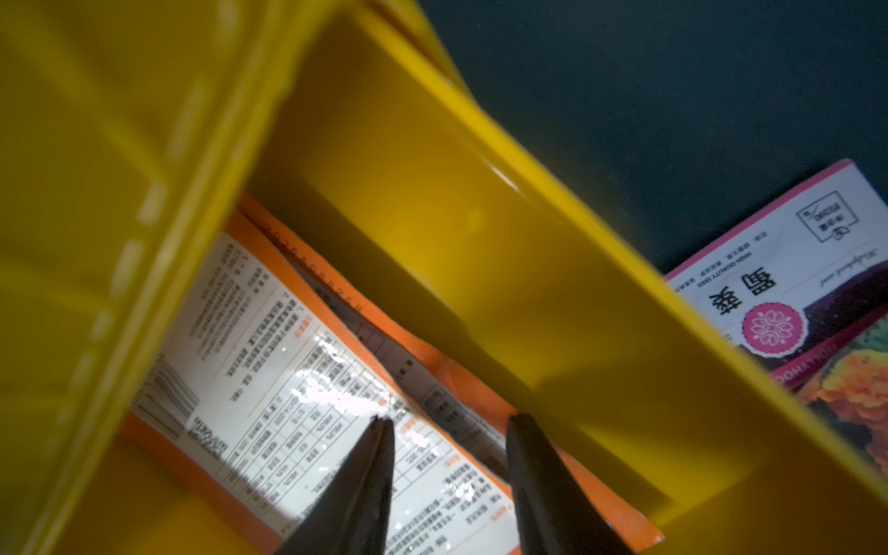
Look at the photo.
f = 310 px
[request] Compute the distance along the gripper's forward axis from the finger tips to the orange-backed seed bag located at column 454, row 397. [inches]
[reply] ~0.4 in.
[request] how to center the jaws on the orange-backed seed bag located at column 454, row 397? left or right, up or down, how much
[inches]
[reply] 0.1 in to the left / 0.3 in up.
